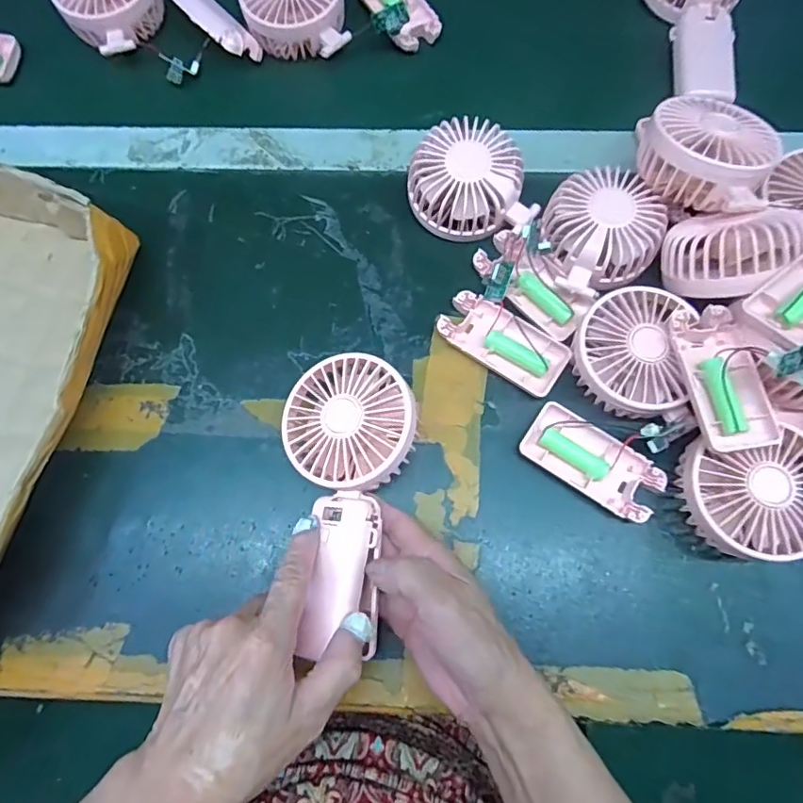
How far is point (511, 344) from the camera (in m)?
0.384
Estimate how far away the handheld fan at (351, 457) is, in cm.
33.1
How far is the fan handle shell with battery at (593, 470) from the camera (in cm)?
36.9
